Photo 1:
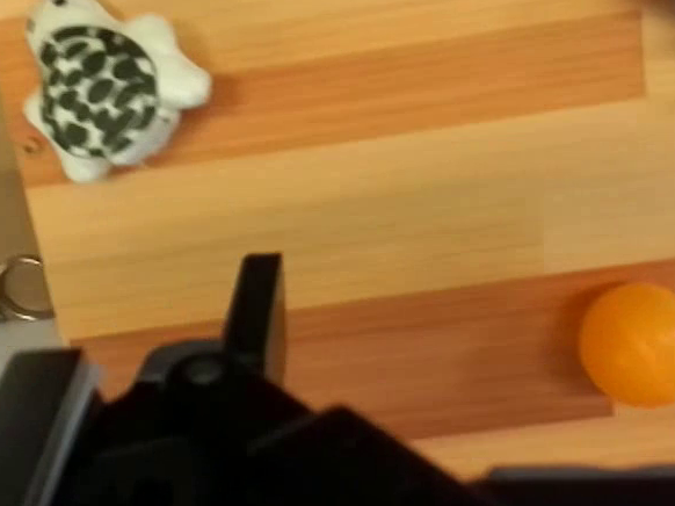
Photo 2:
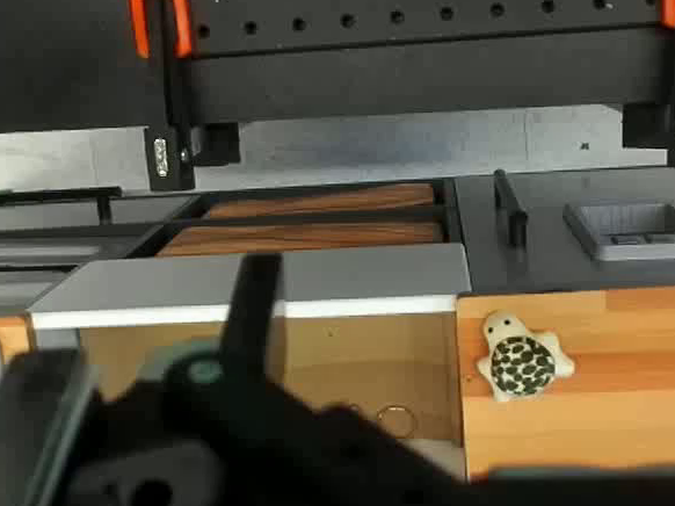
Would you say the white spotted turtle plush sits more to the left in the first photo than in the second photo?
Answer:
Yes.
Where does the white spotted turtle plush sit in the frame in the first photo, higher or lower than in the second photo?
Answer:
Higher.
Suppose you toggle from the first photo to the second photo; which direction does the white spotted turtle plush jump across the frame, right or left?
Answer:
Right.
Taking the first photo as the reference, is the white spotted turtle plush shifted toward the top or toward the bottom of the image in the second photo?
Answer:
Toward the bottom.
